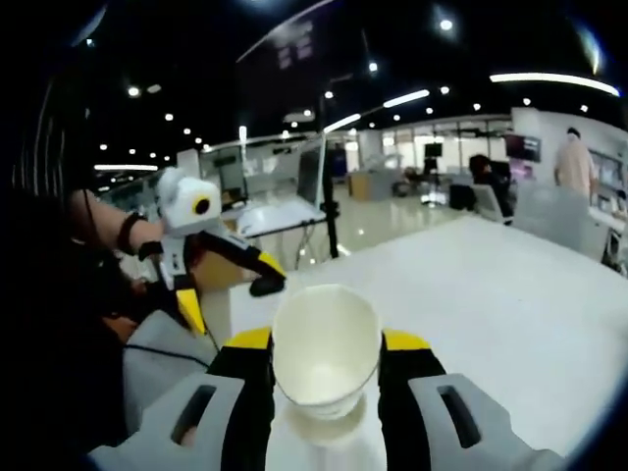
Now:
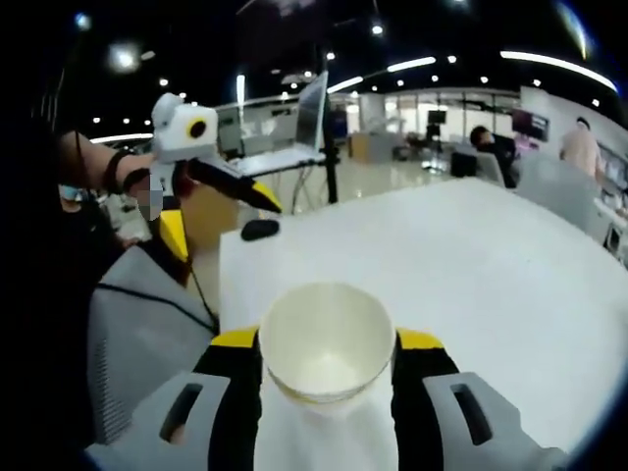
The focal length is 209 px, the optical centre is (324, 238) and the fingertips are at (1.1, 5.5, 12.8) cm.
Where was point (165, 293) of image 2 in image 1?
[186, 350]
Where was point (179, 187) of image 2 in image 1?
[190, 258]
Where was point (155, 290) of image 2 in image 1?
[177, 349]
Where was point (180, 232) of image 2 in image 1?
[196, 310]
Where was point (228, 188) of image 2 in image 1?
[235, 258]
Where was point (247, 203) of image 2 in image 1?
[255, 271]
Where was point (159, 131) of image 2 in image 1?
[166, 207]
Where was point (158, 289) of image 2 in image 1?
[180, 348]
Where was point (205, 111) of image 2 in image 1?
[208, 188]
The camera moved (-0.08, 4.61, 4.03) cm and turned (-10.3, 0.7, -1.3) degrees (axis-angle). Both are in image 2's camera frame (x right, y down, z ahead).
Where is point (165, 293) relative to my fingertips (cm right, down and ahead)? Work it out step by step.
Match in image 1: (186, 350)
Lens distortion: large, but it has little effect on this depth
Corrected for the turn = (186, 350) rotated by (10.3, -0.7, 1.3) degrees = (191, 303)
Shift in x = 191 − 165 = 26 px
Pixels from centre = 191 − 324 = -133 px
Depth = (focal length × move right − pixels from centre × move ahead) ÷ shift = (209 × (-0.08) − (-133) × 4.03) ÷ 26 = (-16.72 − (-535.99)) ÷ 26 = 519.27 ÷ 26 = 20.0 cm
Right of the camera ≈ -20.0 cm
Down from the camera ≈ 7.0 cm
From the fingertips = (right, down, depth) − fingertips = (-20.0, 7.0, 20.0) − (1.1, 5.5, 12.8) = (-21.1, 1.5, 7.2) cm
Is that point where the fingertips would close? no
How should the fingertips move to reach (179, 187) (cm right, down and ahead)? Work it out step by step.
Match in image 1: (190, 258)
Lens distortion: too large to triangulate
Estimated depth ≈ 21.4 cm
Right of the camera ≈ -18.6 cm
Down from the camera ≈ -6.5 cm
From the fingertips = (right, down, depth) − fingertips = (-18.6, -6.5, 21.4) − (1.1, 5.5, 12.8) = (-19.7, -12.0, 8.6) cm
Is that point where the fingertips would close? no
